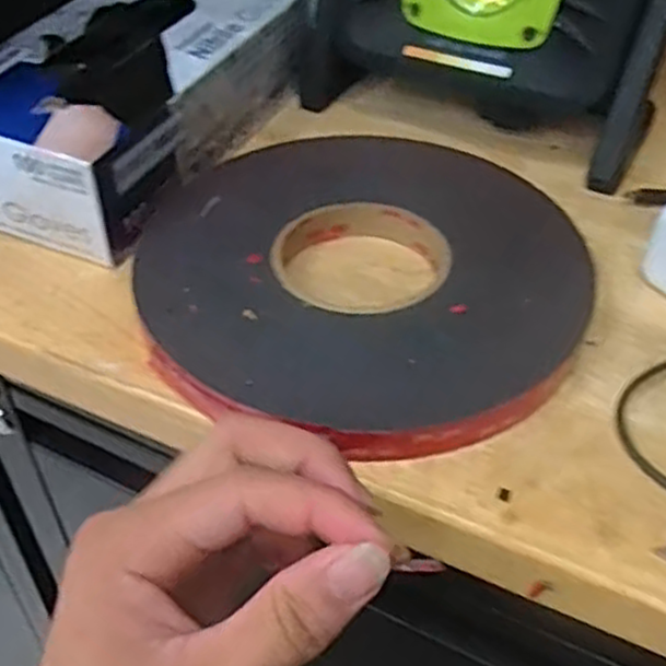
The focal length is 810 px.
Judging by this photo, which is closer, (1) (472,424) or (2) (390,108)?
(1) (472,424)

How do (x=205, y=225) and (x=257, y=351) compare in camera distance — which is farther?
(x=205, y=225)

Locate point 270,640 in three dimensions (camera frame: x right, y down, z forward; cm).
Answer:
(-1.7, 8.2, 21.3)

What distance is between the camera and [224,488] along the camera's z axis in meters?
0.23

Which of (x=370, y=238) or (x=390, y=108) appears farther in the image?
(x=390, y=108)

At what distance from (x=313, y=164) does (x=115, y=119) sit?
109 mm

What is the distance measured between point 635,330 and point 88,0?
362 mm

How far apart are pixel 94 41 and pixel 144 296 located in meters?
0.17

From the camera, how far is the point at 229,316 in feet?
1.15

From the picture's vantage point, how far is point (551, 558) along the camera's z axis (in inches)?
11.55

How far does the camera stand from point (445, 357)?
0.34m

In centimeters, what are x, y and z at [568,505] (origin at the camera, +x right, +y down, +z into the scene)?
(8.8, 6.5, 30.6)

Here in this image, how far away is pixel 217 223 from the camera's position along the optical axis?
399 mm

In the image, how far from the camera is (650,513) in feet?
1.00

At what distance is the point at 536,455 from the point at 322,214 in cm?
16.0

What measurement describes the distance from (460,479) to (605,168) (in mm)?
214

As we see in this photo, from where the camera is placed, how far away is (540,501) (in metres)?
0.31

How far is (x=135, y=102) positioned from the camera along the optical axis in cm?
39.1

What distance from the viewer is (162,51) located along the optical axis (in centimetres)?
43.4

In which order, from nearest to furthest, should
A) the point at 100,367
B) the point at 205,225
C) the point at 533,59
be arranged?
the point at 100,367 → the point at 205,225 → the point at 533,59

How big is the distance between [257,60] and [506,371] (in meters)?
0.25

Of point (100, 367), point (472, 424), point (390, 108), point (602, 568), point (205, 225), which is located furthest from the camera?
point (390, 108)

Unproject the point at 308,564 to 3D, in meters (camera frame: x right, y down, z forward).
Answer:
(-0.007, 0.064, 0.221)
